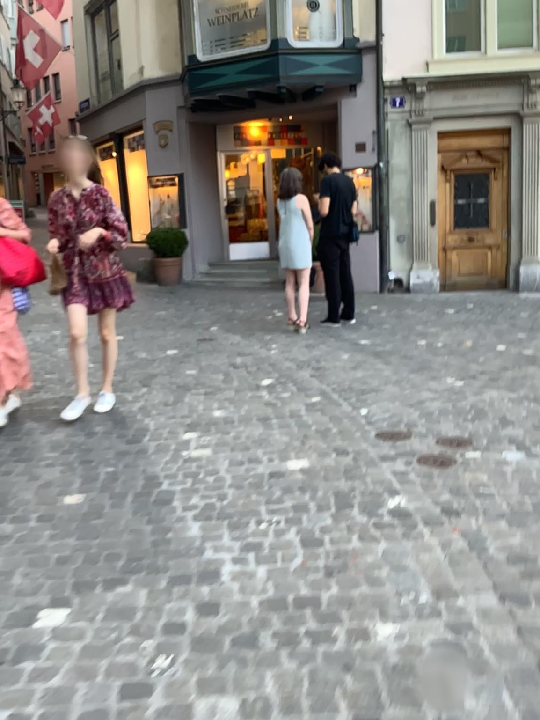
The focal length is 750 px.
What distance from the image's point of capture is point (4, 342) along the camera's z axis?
454cm

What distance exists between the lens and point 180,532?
3.07 metres

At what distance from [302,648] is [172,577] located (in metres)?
0.64

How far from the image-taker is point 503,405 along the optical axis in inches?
179

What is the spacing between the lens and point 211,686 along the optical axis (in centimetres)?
206

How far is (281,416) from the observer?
4618 millimetres

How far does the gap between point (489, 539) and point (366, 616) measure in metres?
0.73

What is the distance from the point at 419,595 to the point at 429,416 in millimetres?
2047

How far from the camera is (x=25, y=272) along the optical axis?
15.2 ft

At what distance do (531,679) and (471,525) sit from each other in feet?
3.27

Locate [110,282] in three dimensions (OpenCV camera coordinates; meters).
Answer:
(-1.02, -0.49, 4.76)

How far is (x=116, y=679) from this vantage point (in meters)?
2.10

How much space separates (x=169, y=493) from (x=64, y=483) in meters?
0.54

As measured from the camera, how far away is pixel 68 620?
2.42 m

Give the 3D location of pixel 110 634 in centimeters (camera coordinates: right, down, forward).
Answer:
(-48, 83, 233)

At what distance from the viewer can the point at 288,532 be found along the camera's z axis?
3.05 m

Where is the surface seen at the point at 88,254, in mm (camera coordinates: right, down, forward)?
(-1148, -666, 4747)

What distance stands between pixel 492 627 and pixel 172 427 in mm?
2554
